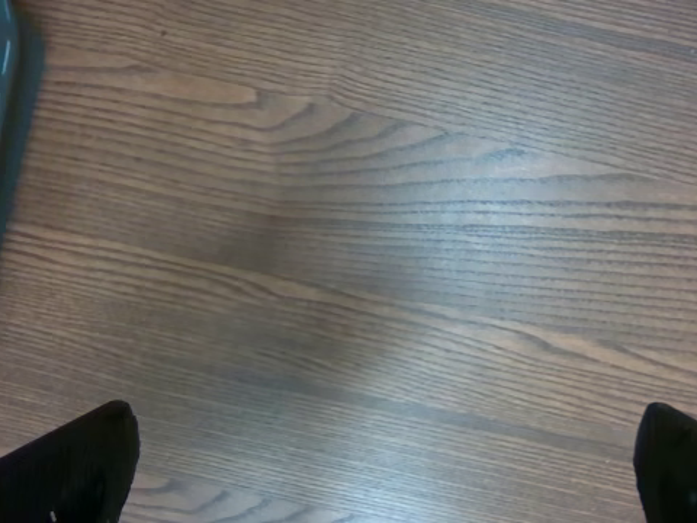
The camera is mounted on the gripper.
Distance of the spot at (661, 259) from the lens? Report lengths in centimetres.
31.9 centimetres.
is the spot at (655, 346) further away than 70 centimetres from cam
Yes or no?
No.
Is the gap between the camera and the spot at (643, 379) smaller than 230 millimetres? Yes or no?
No.
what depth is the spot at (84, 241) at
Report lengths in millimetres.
340 millimetres.
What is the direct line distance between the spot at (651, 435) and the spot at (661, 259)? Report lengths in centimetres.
29.4 centimetres.
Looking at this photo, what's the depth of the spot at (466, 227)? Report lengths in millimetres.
325 millimetres.
